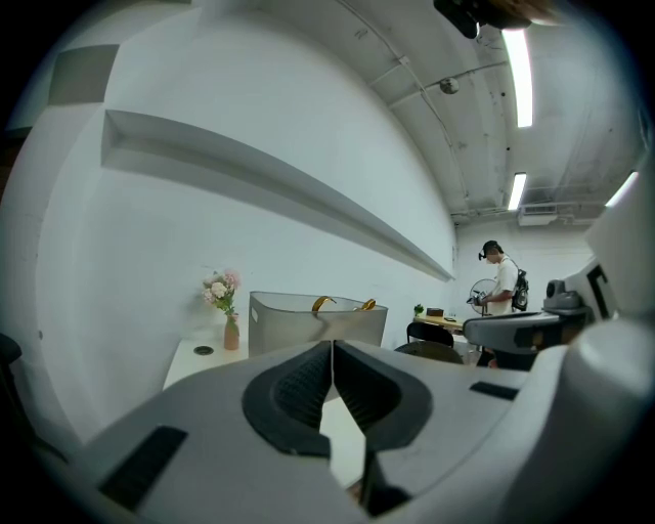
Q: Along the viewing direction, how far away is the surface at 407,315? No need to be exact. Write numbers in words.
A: One hundred sixty-three centimetres
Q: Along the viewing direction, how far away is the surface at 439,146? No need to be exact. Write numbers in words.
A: One hundred sixty-eight centimetres
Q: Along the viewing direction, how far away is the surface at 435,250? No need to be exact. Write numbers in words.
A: One hundred ninety-two centimetres
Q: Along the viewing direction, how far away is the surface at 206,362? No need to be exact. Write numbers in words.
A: Thirty-four centimetres
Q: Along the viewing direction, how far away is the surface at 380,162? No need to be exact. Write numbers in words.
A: One hundred one centimetres
